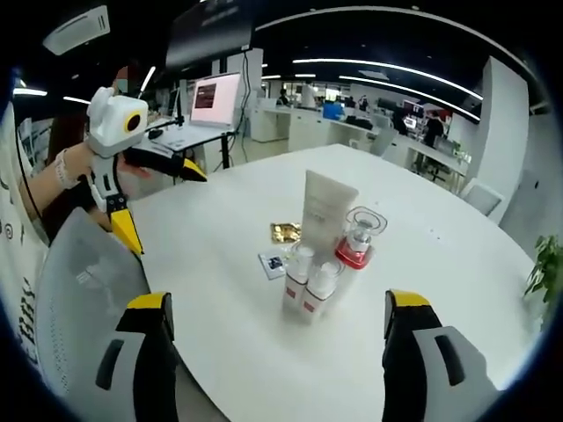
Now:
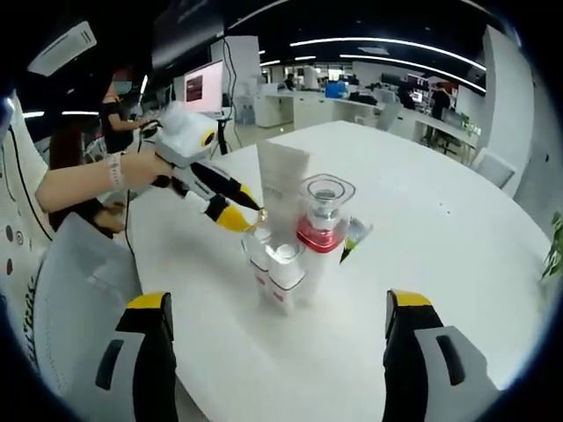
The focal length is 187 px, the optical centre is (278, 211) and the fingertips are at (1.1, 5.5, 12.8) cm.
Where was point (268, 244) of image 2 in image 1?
[314, 261]
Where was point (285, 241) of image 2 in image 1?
[327, 259]
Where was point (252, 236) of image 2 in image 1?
[299, 253]
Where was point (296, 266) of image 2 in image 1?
[333, 280]
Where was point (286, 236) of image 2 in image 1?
[327, 254]
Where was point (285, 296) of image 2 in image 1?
[317, 306]
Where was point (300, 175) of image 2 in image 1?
[347, 206]
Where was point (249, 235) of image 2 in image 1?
[293, 252]
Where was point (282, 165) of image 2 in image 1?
[330, 196]
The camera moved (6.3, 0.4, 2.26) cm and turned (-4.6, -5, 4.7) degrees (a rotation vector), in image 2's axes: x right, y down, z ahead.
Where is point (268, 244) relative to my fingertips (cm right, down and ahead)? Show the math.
In image 1: (314, 261)
Lens distortion: small
With the camera's turn undone = (314, 261) rotated by (4.6, 5, -4.7) degrees = (334, 242)
Parallax in x = 334 - 268 = 66 px
Pixels from centre = 334 - 278 = 56 px
Depth = (focal length · move right - pixels from centre · move ahead) / parallax = (187 · 6.3 - 56 · 2.26) / 66 = (1178.1 - 126.56) / 66 = 1051.54 / 66 = 15.9 cm
Right of the camera = (x - centre x) · depth / focal length = (268 - 278) · 15.9 / 187 = -0.9 cm
Down from the camera = (y - centre y) · depth / focal length = (244 - 211) · 15.9 / 187 = 2.8 cm
From the fingertips = (right, down, depth) - fingertips = (-0.9, 2.8, 15.9) - (1.1, 5.5, 12.8) = (-2.0, -2.7, 3.1) cm
Is that point where the fingertips would close? no
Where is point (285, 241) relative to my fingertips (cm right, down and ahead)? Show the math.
In image 1: (327, 259)
Lens distortion: small
With the camera's turn undone = (327, 259) rotated by (4.6, 5, -4.7) degrees = (347, 240)
Parallax in x = 347 - 285 = 62 px
Pixels from centre = 347 - 278 = 69 px
Depth = (focal length · move right - pixels from centre · move ahead) / parallax = (187 · 6.3 - 69 · 2.26) / 62 = (1178.1 - 155.94) / 62 = 1022.16 / 62 = 16.5 cm
Right of the camera = (x - centre x) · depth / focal length = (285 - 278) · 16.5 / 187 = 0.6 cm
Down from the camera = (y - centre y) · depth / focal length = (241 - 211) · 16.5 / 187 = 2.6 cm
From the fingertips = (right, down, depth) - fingertips = (0.6, 2.6, 16.5) - (1.1, 5.5, 12.8) = (-0.5, -2.9, 3.7) cm
Is that point where the fingertips would close? no
